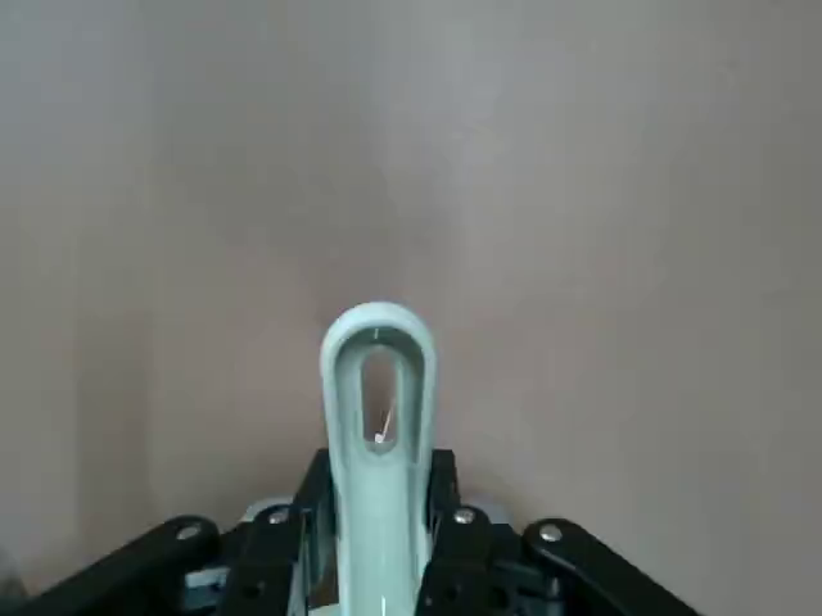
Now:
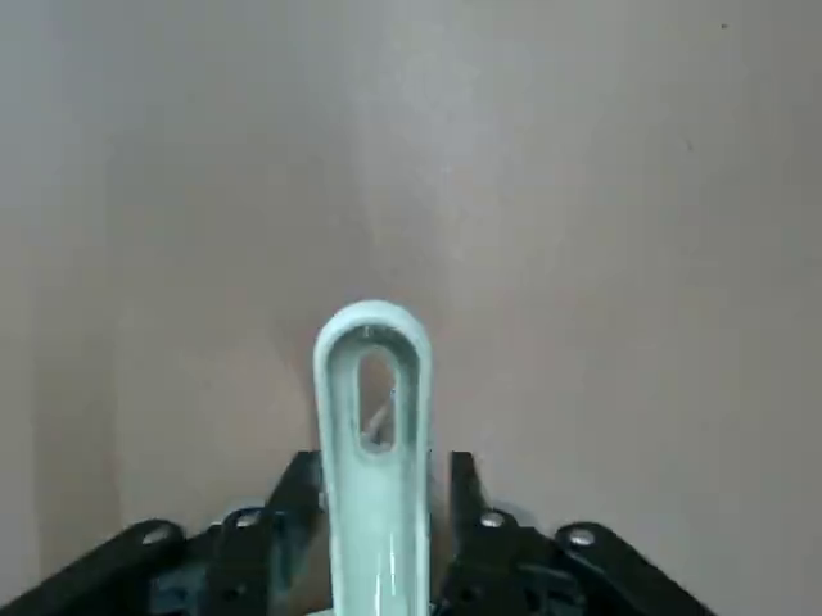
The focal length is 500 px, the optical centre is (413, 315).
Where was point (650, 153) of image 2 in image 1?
[652, 175]
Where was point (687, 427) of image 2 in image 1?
[666, 432]
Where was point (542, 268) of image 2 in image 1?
[542, 277]
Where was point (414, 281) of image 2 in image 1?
[423, 281]
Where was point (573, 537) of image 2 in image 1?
on the gripper
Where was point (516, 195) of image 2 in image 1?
[523, 208]
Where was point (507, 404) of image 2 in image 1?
[501, 399]
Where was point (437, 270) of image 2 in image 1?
[445, 272]
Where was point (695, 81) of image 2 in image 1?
[700, 110]
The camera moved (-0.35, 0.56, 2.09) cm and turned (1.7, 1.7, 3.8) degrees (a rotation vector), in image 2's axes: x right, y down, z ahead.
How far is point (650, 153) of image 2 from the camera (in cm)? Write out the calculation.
Same point in image 1: (652, 175)
Lens distortion: small
With the camera's turn undone = (652, 175) rotated by (-1.7, -1.7, -3.8) degrees = (623, 178)
Shift in x = 623 - 650 = -27 px
Pixels from centre = 623 - 413 = 210 px
Depth = (focal length · move right - pixels from centre · move ahead) / shift = (500 · (-0.35) - 210 · 2.09) / (-27) = (-175 - 438.9) / (-27) = -613.9 / (-27) = 22.7 cm
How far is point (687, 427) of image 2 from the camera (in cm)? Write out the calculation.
Same point in image 1: (666, 432)
Lens distortion: small
With the camera's turn undone = (666, 432) rotated by (-1.7, -1.7, -3.8) degrees = (657, 429)
Shift in x = 657 - 687 = -30 px
Pixels from centre = 657 - 413 = 244 px
Depth = (focal length · move right - pixels from centre · move ahead) / shift = (500 · (-0.35) - 244 · 2.09) / (-30) = (-175 - 509.96) / (-30) = -684.96 / (-30) = 22.8 cm
